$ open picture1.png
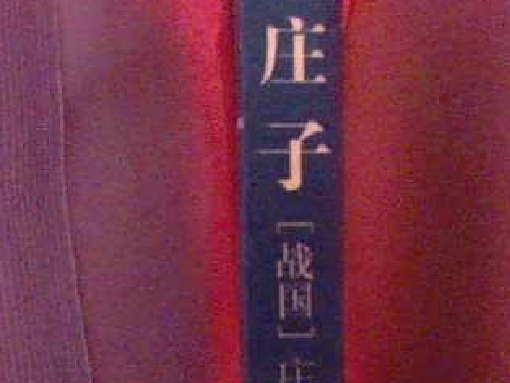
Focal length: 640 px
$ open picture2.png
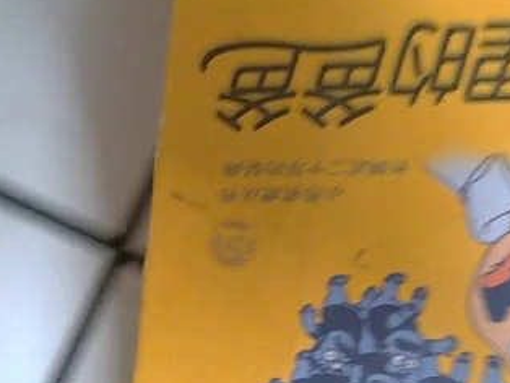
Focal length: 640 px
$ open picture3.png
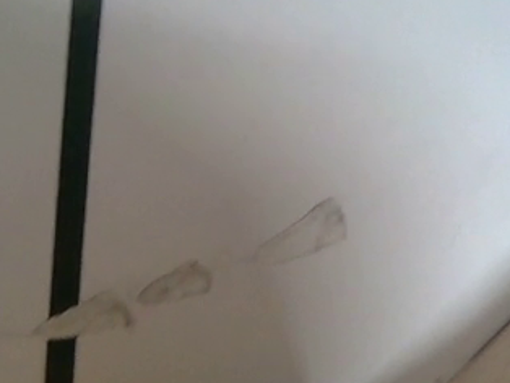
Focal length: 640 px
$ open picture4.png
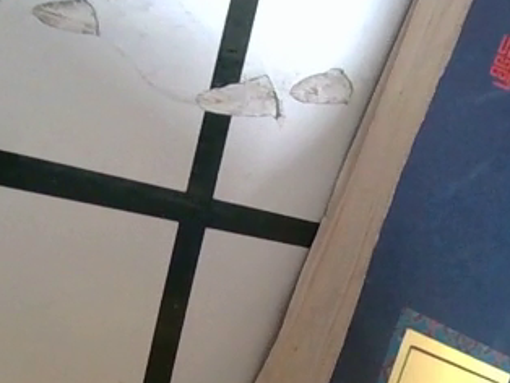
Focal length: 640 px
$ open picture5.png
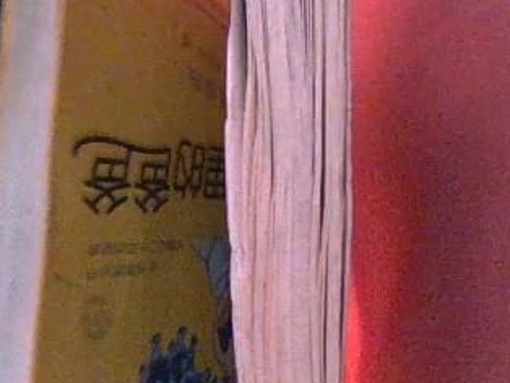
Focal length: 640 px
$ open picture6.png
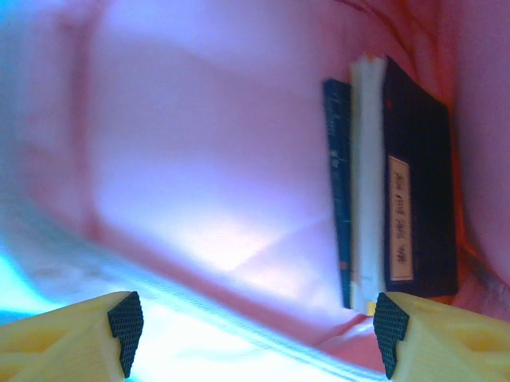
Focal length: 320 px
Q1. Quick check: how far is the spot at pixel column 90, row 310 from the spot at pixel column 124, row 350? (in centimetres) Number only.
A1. 1.6

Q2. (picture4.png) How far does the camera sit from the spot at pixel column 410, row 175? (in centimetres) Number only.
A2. 8.9

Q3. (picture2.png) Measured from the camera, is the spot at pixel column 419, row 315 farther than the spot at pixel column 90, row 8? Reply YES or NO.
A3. NO

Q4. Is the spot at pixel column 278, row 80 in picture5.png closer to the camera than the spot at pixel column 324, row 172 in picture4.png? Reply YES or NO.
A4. YES

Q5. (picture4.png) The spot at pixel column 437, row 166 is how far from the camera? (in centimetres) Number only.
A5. 9.0

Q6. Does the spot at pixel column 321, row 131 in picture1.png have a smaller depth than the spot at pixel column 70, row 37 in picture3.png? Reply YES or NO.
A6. YES

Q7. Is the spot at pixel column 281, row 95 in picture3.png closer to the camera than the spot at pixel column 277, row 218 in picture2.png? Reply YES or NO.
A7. YES

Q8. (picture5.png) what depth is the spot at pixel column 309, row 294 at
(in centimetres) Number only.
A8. 7.3

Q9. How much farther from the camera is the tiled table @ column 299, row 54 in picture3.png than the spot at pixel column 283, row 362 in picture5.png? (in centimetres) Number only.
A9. 2.2

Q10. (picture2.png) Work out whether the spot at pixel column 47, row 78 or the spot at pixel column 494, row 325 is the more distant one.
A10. spot at pixel column 47, row 78

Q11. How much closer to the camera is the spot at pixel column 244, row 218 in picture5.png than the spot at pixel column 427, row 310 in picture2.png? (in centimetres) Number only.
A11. 4.7

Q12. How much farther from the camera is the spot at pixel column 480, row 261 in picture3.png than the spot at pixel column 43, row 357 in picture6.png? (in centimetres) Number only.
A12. 5.1

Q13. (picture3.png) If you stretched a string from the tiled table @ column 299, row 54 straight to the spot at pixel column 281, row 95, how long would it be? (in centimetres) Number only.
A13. 0.6

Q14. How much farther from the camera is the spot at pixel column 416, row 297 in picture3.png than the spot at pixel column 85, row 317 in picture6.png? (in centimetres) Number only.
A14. 3.2

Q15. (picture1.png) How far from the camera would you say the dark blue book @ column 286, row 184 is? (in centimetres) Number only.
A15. 5.4

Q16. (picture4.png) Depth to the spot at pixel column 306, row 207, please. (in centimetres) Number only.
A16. 9.3

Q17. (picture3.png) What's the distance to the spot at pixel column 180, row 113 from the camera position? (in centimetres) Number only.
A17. 9.0

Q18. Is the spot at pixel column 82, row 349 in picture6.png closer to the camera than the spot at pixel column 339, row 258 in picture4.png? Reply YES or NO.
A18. YES

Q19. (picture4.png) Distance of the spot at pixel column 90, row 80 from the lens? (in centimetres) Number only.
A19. 7.6

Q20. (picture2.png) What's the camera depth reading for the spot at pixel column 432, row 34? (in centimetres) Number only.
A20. 11.9

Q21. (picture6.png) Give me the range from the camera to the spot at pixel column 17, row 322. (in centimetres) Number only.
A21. 7.1

